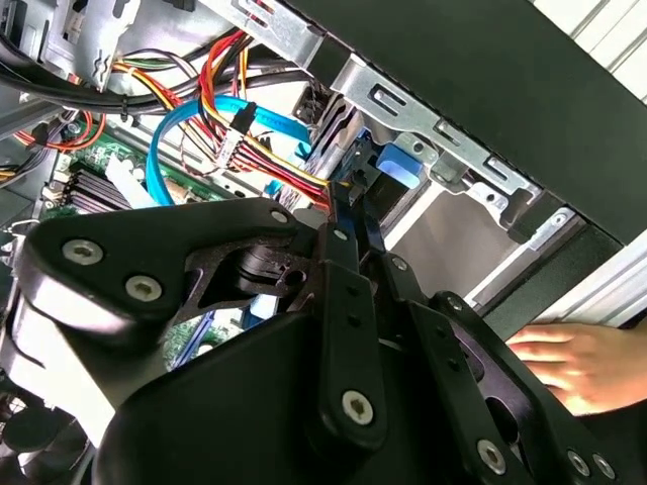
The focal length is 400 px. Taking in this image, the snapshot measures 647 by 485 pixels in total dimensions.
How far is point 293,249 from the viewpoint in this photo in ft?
0.368

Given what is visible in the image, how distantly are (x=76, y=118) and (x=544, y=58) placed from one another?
29.0 centimetres

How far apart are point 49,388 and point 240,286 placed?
0.153 feet

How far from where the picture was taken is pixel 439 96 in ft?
0.392

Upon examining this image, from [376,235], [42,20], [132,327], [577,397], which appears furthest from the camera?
[577,397]

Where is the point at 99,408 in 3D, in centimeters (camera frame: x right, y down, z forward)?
(-3.7, 2.8, 6.5)

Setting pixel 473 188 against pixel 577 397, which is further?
pixel 577 397

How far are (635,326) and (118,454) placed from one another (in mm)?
491

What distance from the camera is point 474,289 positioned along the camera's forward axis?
16.7 cm

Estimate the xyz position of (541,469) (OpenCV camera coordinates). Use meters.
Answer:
(0.045, 0.047, 0.082)

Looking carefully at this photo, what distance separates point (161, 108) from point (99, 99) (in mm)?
33

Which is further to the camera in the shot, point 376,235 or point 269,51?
point 269,51

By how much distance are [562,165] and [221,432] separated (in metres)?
0.129

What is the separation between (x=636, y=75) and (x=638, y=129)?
0.702ft

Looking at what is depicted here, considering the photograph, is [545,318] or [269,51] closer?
[269,51]

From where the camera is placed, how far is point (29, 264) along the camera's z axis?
65 mm

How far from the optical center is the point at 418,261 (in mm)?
266

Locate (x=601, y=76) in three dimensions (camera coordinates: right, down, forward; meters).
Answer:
(0.082, -0.048, 0.116)

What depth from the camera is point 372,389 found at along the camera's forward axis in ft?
0.227

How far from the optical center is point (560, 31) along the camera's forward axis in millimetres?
110

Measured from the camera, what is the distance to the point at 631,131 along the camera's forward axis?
12.4 cm

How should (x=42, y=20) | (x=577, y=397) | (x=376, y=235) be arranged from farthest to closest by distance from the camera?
(x=577, y=397) → (x=42, y=20) → (x=376, y=235)

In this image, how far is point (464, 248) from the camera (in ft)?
0.721
